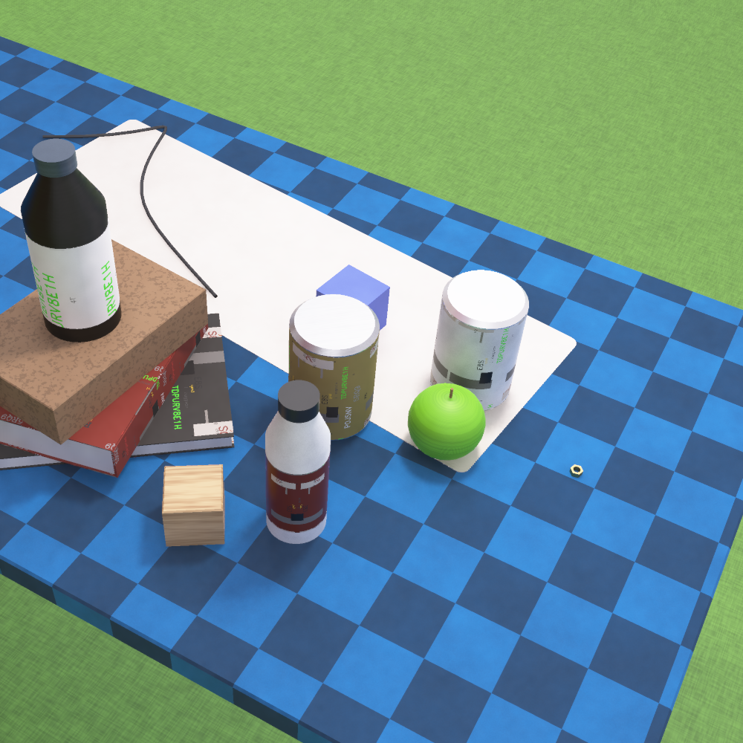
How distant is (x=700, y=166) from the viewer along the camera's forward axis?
2.595 metres

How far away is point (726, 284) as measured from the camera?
2284 mm

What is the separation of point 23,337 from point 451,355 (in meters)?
0.354

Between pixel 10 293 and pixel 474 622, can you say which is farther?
pixel 10 293

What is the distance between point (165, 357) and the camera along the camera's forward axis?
35.72 inches

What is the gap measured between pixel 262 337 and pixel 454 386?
21.0 centimetres

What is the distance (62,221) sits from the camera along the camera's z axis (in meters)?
0.776

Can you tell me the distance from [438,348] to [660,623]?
0.956 ft

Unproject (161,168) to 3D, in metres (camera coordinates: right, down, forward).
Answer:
(-0.234, -0.226, 1.183)

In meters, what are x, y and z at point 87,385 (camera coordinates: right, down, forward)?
(-0.222, 0.011, 0.829)

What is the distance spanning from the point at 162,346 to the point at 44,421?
120 mm

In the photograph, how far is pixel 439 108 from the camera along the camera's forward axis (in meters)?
2.702

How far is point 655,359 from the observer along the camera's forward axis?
1.018m

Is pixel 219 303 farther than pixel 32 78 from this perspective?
No

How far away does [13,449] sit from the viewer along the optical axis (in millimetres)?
872

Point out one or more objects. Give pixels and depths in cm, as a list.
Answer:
- can [480,334]: 88.2 cm
- box [103,365]: 84.2 cm

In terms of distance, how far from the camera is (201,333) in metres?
0.972

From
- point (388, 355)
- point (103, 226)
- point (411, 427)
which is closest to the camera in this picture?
point (103, 226)
